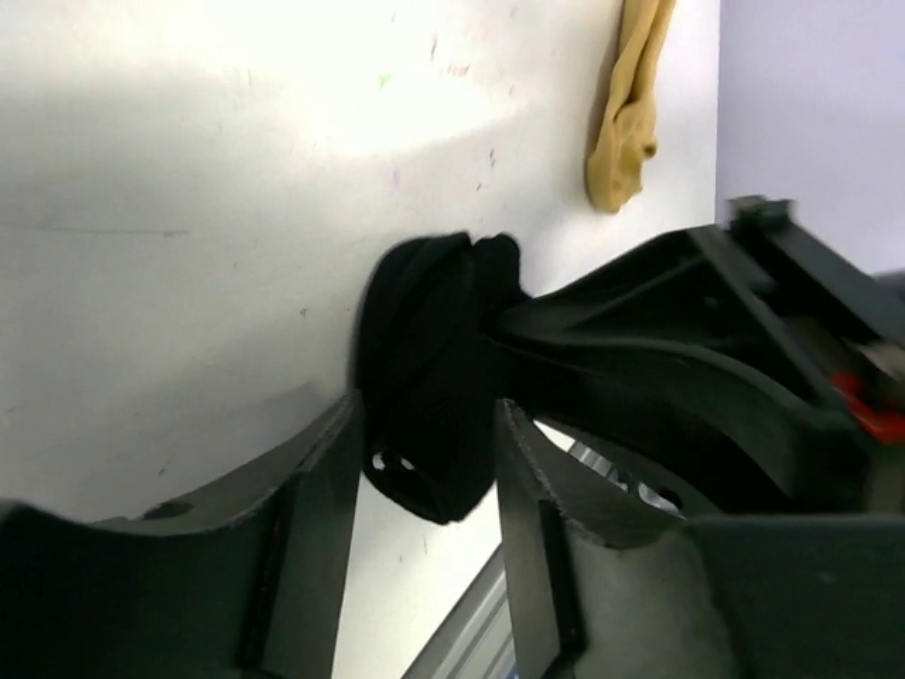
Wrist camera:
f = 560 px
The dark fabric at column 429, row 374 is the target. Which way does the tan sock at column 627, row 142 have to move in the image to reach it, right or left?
Left
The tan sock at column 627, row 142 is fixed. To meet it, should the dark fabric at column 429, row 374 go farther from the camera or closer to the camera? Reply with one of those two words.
Farther
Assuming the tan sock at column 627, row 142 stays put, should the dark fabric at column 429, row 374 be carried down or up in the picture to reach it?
Up
